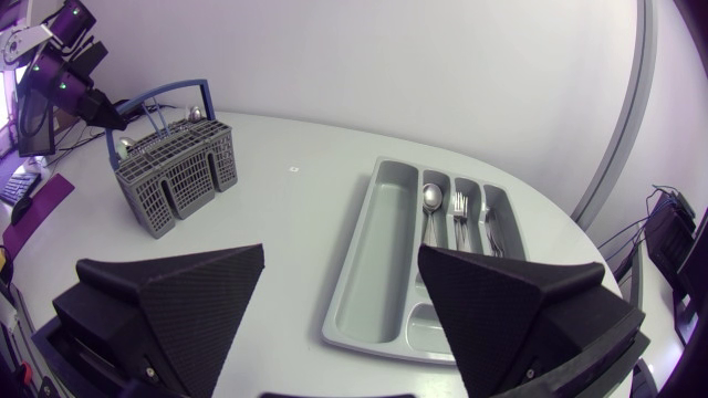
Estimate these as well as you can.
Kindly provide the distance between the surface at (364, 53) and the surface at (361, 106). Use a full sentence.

Measured point to point, the surface at (364, 53) and the surface at (361, 106) are 15.8 centimeters apart.

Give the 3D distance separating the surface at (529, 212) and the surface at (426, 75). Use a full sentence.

The direct distance between the surface at (529, 212) and the surface at (426, 75) works out to 44.4 centimeters.

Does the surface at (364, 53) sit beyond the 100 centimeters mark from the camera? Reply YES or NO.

NO

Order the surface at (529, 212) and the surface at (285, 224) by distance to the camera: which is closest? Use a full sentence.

Depth-wise, of the surface at (529, 212) and the surface at (285, 224), the nearer is the surface at (285, 224).

